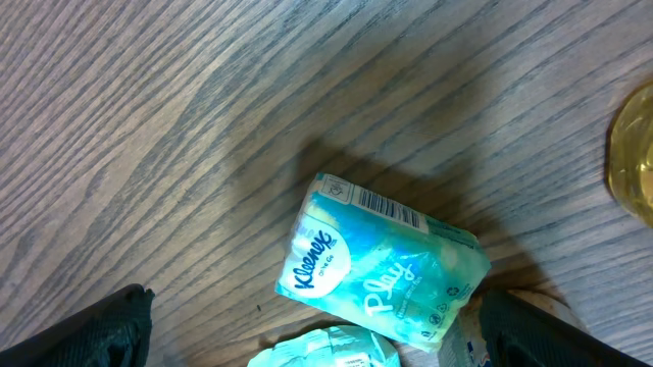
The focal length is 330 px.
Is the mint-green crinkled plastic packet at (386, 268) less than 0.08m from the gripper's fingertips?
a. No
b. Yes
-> b
